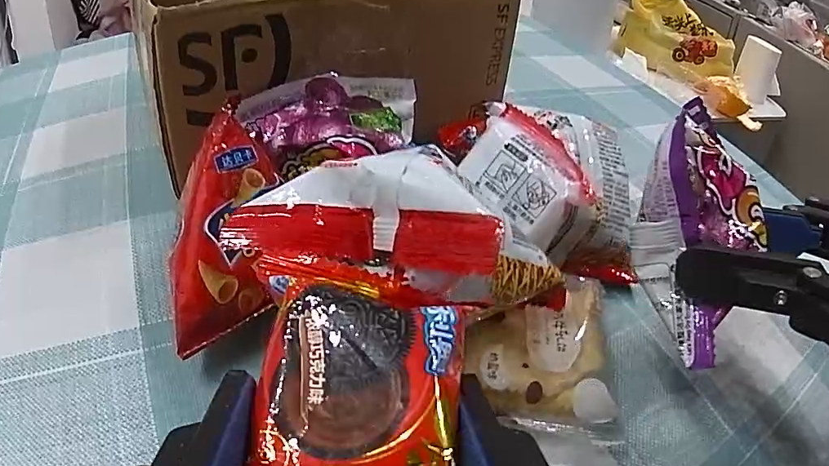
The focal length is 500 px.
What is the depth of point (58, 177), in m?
0.329
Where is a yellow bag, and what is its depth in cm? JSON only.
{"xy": [661, 28], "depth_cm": 84.0}
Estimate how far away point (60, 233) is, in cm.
28.4
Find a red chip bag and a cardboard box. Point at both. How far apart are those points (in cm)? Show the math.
Red chip bag: pixel (216, 286), depth ≈ 20.8 cm
Cardboard box: pixel (262, 20), depth ≈ 24.0 cm
Offset across the image ≈ 13.6 cm
Depth offset = 24.0 - 20.8 = 3.2 cm
Distance = √(offset across the image² + depth offset²) = √(13.6² + 3.2²) = 14.0 cm
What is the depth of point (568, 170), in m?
0.214
